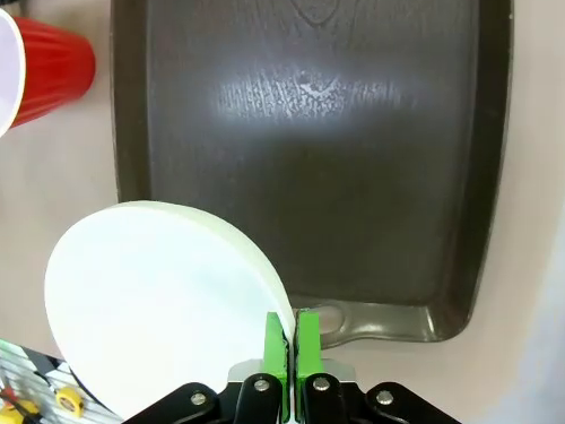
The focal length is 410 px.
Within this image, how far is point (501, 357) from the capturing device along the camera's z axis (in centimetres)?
32.6

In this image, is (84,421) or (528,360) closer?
(84,421)

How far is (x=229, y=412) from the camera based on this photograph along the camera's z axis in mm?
96

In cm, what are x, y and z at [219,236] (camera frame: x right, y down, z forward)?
(-2.2, 0.9, 14.1)

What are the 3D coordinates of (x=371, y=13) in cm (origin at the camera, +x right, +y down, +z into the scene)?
(6.1, -13.9, 25.8)

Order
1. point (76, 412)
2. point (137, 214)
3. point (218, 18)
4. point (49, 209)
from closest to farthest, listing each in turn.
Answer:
point (137, 214)
point (218, 18)
point (49, 209)
point (76, 412)

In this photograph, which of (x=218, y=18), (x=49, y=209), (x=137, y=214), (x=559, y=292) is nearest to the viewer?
(x=137, y=214)

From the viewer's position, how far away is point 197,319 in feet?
0.55

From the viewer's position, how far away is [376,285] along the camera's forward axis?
12.81 inches

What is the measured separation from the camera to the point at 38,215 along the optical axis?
14.60 inches

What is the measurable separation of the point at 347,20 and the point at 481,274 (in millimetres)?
208

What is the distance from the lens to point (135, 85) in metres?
0.30

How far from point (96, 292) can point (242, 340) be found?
0.07 meters

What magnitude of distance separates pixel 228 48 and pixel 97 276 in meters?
0.20

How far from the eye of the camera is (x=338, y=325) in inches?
12.81

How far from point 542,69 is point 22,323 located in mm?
605

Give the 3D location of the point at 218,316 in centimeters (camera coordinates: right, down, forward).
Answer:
(-2.6, 4.2, 16.3)

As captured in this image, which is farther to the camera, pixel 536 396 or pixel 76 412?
pixel 536 396

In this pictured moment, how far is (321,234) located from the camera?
0.32 metres

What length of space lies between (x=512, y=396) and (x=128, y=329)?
5.475 ft

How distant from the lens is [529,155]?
0.27 meters

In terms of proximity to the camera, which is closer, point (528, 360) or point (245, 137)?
point (245, 137)

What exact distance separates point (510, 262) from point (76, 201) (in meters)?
0.39
